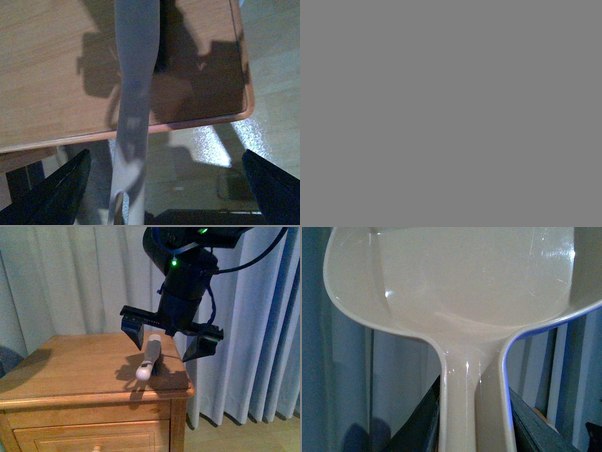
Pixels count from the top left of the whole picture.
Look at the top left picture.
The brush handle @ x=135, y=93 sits 133 mm from the camera.
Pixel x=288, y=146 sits 633 mm from the camera.
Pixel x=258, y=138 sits 657 mm from the camera.
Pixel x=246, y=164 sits 99 mm from the camera.
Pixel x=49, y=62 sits 220 mm from the camera.
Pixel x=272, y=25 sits 624 mm from the camera.
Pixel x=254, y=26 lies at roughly 638 mm from the camera.
